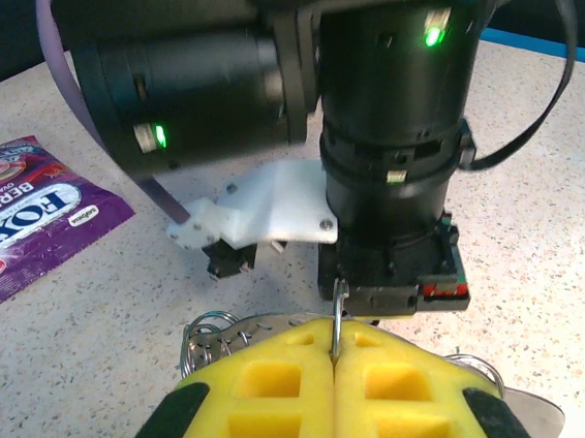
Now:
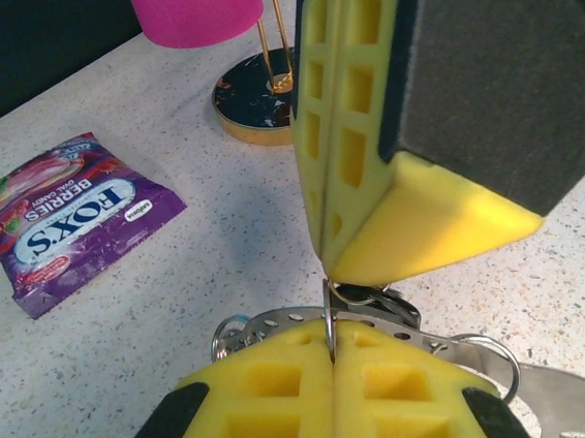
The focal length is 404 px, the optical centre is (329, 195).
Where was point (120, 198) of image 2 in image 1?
[64, 203]
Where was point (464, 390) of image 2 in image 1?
on the gripper
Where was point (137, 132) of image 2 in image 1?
[85, 138]
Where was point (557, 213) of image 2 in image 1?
[484, 227]
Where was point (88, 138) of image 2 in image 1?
[30, 142]
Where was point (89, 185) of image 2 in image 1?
[31, 188]
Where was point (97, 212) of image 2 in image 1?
[39, 216]
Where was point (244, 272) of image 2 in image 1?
[192, 277]
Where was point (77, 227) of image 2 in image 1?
[15, 231]
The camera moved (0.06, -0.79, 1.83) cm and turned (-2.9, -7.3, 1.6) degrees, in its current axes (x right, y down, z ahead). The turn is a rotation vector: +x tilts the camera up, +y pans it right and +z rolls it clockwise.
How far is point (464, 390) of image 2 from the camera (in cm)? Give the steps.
Match in image 1: it moves with the camera, so can't triangulate
Estimated depth ≈ 6.3 cm
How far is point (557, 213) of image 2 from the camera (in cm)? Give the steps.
Match in image 1: (484, 227)
Lens distortion: small
Without the rotation = (484, 227) rotated by (2.9, 7.3, -1.6) degrees = (547, 202)
Disparity in y = 202 − 213 = -11 px
Pixels from centre = 202 − 195 = 7 px
Depth = (focal length × move down − pixels from centre × move ahead) ÷ disparity = (404 × (-0.79) − 7 × 1.83) ÷ (-11) = (-319.16 − 12.81) ÷ (-11) = -331.97 ÷ (-11) = 30.2 cm
